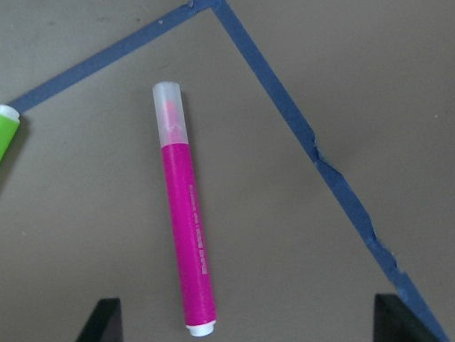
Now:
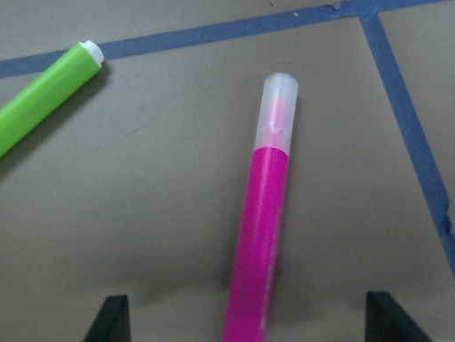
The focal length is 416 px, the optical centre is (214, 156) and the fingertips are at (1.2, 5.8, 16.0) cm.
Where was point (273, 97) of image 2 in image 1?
[162, 101]
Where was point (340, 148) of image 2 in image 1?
[225, 122]
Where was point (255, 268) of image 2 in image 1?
[187, 236]
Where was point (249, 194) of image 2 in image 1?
[168, 185]
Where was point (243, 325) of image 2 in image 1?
[190, 276]
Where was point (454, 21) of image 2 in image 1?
out of view
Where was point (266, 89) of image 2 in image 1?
[156, 97]
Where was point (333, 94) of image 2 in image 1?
[209, 80]
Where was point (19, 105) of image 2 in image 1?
out of view
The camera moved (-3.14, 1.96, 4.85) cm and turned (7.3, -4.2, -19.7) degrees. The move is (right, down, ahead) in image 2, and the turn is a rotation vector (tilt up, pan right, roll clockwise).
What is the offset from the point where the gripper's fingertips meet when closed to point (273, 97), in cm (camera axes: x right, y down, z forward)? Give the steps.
In image 1: (162, 101)
Lens distortion: small
With the camera's turn undone = (162, 101) rotated by (-7.3, 4.2, 19.7) degrees = (205, 145)
Shift in x = 205 - 273 = -68 px
Pixels from centre = 205 - 214 = -9 px
Depth = (focal length * move right - pixels from centre * move ahead) / shift = (416 * (-3.14) - (-9) * 4.85) / (-68) = (-1306.24 - (-43.65)) / (-68) = -1262.59 / (-68) = 18.6 cm
Right of the camera = (x - centre x) * depth / focal length = (273 - 214) * 18.6 / 416 = 2.6 cm
Down from the camera = (y - centre y) * depth / focal length = (97 - 156) * 18.6 / 416 = -2.6 cm
From the fingertips = (right, down, depth) - fingertips = (2.6, -2.6, 18.6) - (1.2, 5.8, 16.0) = (1.4, -8.4, 2.6) cm
Between the fingers? no
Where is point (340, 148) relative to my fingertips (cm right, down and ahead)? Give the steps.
In image 1: (225, 122)
Lens distortion: small
With the camera's turn undone = (225, 122) rotated by (-7.3, 4.2, 19.7) degrees = (257, 185)
Shift in x = 257 - 340 = -83 px
Pixels from centre = 257 - 214 = 43 px
Depth = (focal length * move right - pixels from centre * move ahead) / shift = (416 * (-3.14) - 43 * 4.85) / (-83) = (-1306.24 - 208.55) / (-83) = -1514.79 / (-83) = 18.3 cm
Right of the camera = (x - centre x) * depth / focal length = (340 - 214) * 18.3 / 416 = 5.5 cm
Down from the camera = (y - centre y) * depth / focal length = (148 - 156) * 18.3 / 416 = -0.4 cm
From the fingertips = (right, down, depth) - fingertips = (5.5, -0.4, 18.3) - (1.2, 5.8, 16.0) = (4.3, -6.2, 2.3) cm
Between the fingers? no
